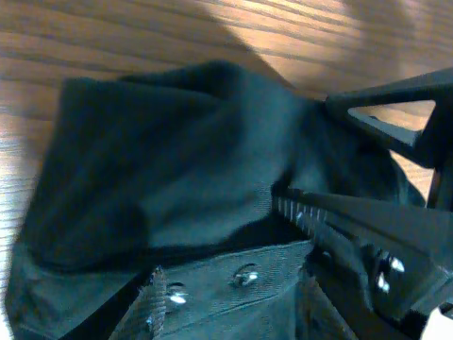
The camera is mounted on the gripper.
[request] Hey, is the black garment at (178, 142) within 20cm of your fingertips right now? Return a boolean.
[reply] true
